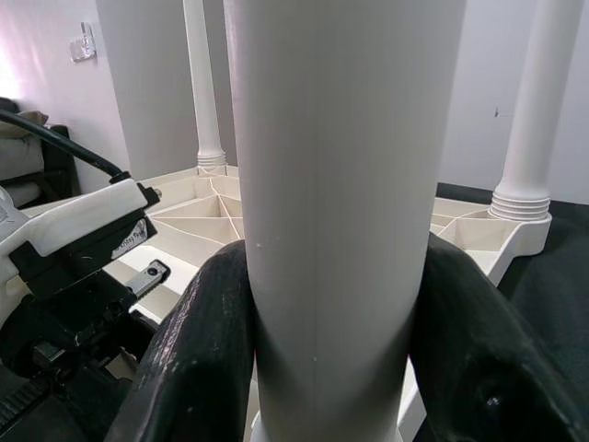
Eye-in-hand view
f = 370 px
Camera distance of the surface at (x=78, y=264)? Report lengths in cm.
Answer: 13.4cm.
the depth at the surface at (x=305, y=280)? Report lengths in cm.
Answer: 6.1cm.
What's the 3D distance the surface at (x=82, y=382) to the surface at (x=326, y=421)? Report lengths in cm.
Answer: 14.5cm.
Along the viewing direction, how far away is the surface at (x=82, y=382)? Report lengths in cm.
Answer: 16.6cm.
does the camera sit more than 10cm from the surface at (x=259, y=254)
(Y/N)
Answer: N.
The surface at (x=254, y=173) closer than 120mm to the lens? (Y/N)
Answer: Y.
